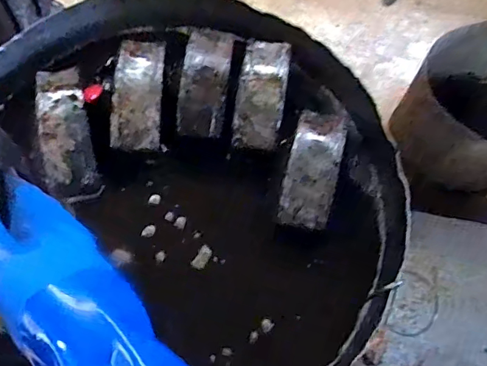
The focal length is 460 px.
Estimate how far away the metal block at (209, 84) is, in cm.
60.2
